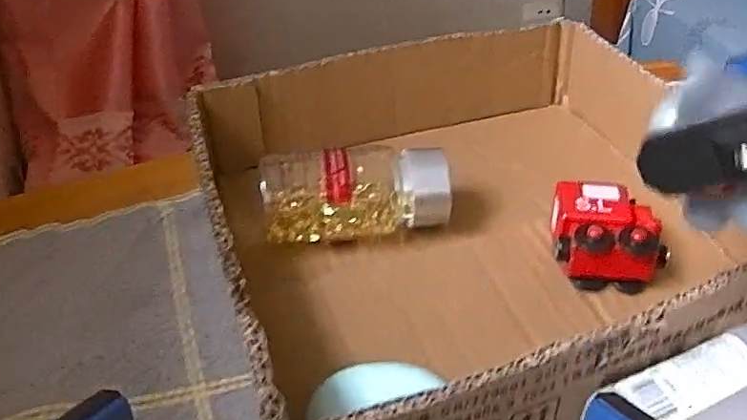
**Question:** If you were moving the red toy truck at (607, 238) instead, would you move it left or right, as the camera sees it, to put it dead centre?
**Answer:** left

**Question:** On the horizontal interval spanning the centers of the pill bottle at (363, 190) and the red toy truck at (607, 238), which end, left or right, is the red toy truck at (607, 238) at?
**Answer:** right

